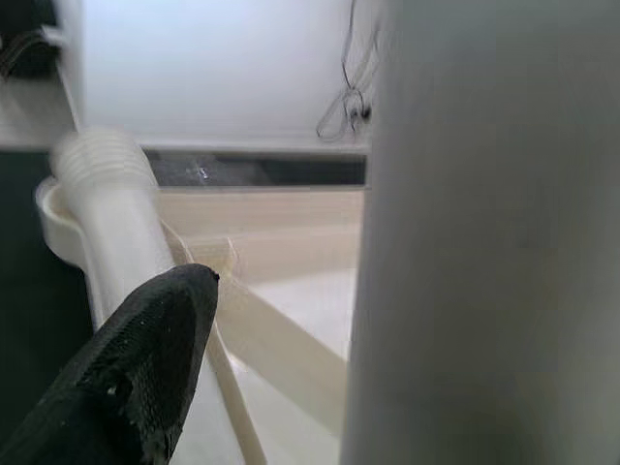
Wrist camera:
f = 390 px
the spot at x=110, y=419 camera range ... 6 cm
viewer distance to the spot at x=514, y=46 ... 6 cm
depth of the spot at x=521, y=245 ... 7 cm
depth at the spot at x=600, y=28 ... 6 cm
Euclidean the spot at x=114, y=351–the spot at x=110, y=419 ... 1 cm
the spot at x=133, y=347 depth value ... 6 cm
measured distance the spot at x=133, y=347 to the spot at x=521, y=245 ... 7 cm
